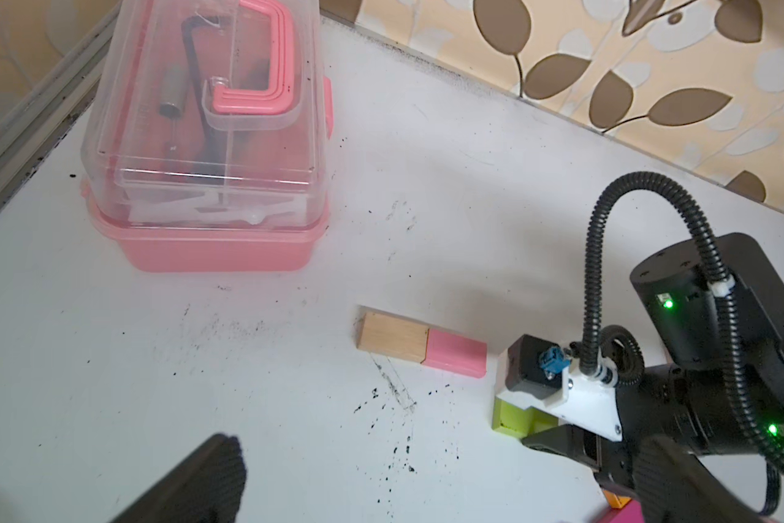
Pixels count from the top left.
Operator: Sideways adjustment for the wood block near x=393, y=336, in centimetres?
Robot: About 4.4 centimetres left, I think.
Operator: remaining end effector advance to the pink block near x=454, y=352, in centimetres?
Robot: 22.2 centimetres from the fingertips.
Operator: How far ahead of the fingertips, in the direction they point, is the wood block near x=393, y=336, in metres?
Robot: Looks like 0.217 metres.
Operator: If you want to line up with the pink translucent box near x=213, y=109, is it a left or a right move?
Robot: I'd say left.
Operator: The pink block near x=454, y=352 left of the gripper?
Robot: No
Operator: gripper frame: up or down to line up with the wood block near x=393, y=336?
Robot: Move the gripper down.
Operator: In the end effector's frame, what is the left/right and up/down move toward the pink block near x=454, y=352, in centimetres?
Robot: It's 1.1 centimetres right and 17.8 centimetres down.
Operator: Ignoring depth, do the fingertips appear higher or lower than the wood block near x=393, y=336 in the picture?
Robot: In the picture, the fingertips appear lower than the wood block near x=393, y=336.
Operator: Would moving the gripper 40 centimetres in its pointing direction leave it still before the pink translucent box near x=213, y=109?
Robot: No
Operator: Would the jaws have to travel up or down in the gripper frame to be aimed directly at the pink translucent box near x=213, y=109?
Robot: Shift up.
